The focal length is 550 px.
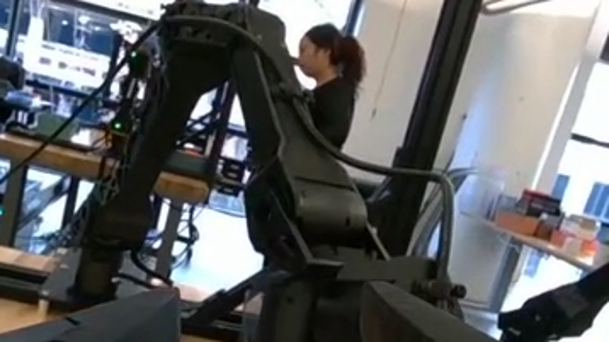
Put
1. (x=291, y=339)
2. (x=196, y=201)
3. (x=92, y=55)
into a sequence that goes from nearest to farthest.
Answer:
1. (x=291, y=339)
2. (x=196, y=201)
3. (x=92, y=55)

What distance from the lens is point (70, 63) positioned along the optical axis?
12.793ft

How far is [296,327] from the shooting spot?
32.5cm

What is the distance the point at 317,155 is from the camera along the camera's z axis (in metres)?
0.388

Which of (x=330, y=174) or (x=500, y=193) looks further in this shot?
(x=500, y=193)

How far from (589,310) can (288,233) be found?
585mm

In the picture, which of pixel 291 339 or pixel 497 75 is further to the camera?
pixel 497 75

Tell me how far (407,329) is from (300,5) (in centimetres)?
467.1

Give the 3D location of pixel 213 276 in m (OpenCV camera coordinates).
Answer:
(-0.518, 0.596, 3.046)

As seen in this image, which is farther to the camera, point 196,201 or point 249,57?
point 196,201

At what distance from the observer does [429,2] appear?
14.778 feet

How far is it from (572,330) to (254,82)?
0.591 metres

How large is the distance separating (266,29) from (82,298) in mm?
414

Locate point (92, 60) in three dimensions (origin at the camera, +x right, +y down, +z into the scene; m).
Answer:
(-1.561, -0.817, 3.936)

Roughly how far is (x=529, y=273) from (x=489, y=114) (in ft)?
3.995

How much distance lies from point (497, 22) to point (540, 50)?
16.28 inches

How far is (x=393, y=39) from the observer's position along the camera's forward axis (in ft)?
14.725

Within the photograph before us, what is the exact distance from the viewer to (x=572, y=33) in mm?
4206

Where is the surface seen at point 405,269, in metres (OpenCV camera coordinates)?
(0.053, 0.054, 0.305)

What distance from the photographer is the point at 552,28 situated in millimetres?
4272

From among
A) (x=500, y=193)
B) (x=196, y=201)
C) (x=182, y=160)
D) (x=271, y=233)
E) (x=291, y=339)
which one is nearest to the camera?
(x=291, y=339)

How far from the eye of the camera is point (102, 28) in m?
3.949

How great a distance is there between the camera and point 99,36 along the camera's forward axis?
12.936 ft
